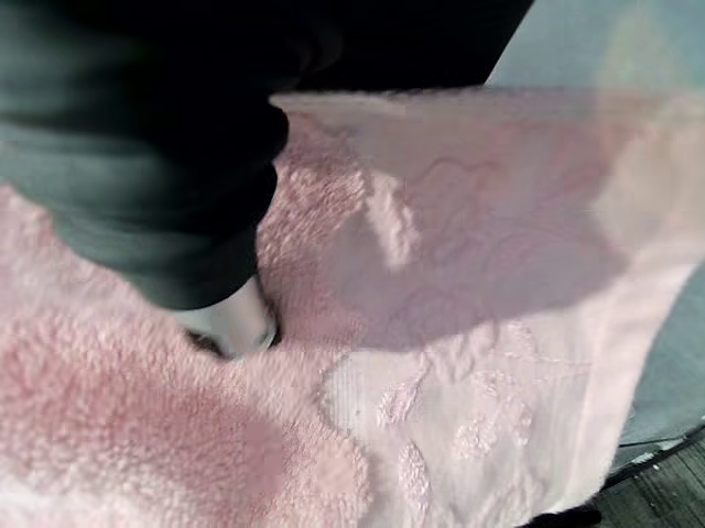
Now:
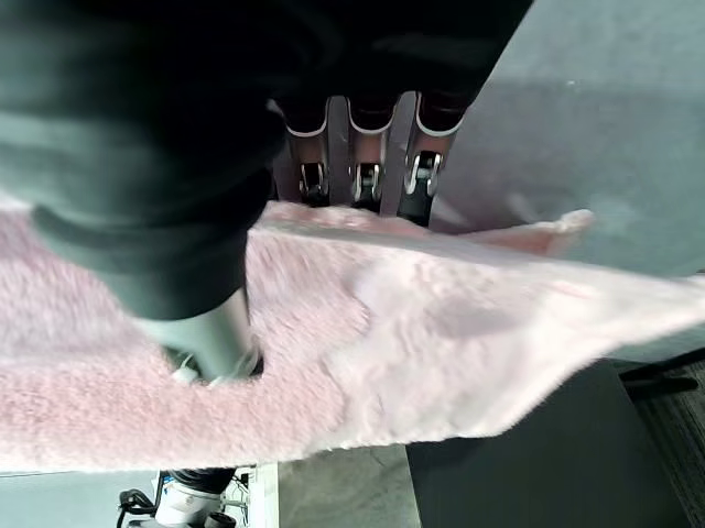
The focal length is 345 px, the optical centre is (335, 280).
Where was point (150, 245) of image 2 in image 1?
on the gripper
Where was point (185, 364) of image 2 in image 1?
on the gripper
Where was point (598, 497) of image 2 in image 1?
out of view
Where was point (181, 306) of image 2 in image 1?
on the gripper
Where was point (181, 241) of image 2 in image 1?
on the gripper
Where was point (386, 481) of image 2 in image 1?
out of view
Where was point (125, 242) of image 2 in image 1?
on the gripper
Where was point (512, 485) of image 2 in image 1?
out of view
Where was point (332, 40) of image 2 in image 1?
on the gripper
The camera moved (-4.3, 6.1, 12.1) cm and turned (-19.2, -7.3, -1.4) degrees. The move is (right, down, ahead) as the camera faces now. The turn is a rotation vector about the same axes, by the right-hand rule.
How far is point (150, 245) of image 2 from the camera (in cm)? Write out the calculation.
Same point in image 1: it moves with the camera, so can't triangulate
Estimated depth ≈ 6.2 cm
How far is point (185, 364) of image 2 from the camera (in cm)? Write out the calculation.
Same point in image 1: it moves with the camera, so can't triangulate
Estimated depth ≈ 9.8 cm
